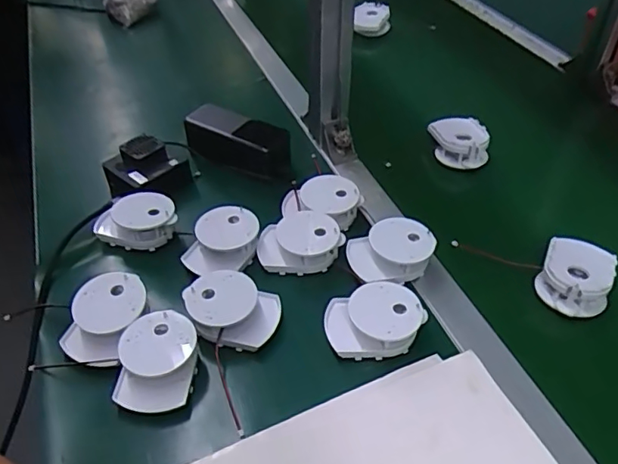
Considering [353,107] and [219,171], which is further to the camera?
[353,107]

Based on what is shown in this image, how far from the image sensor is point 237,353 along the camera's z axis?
477mm

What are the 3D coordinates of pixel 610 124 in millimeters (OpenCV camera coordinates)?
(464, -165, 839)

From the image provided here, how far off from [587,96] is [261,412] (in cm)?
72.9

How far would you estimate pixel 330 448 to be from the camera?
16.33 inches

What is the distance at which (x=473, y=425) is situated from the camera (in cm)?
42.1

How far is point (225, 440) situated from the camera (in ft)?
1.37

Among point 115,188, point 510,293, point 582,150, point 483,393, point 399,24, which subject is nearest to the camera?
point 483,393

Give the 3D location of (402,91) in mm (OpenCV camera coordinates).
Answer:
(178, -269, 1041)

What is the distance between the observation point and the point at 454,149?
2.152 ft

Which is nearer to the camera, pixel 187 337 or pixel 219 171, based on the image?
pixel 187 337

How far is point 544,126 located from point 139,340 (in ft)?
2.61

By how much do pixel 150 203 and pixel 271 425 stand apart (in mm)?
271

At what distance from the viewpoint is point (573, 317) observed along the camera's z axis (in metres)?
0.50

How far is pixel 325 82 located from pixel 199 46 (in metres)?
0.52

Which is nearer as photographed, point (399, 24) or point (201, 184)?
point (201, 184)

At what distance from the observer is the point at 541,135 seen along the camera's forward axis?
949 millimetres

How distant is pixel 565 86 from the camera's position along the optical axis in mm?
893

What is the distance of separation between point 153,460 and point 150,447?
0.046 ft

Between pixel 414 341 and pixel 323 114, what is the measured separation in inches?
12.99

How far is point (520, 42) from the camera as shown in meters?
0.95

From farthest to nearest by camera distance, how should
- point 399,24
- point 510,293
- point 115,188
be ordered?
point 399,24, point 115,188, point 510,293

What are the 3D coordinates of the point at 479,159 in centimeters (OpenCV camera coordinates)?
(21.1, -8.9, 66.9)
